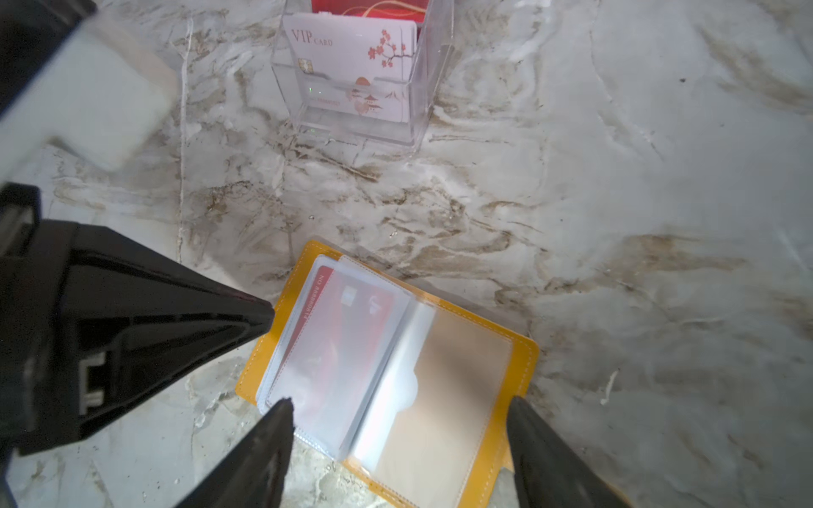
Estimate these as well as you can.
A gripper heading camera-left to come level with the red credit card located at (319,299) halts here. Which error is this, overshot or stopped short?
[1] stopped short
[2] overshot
[1] stopped short
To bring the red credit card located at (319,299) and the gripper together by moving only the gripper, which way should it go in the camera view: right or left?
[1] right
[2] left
[2] left
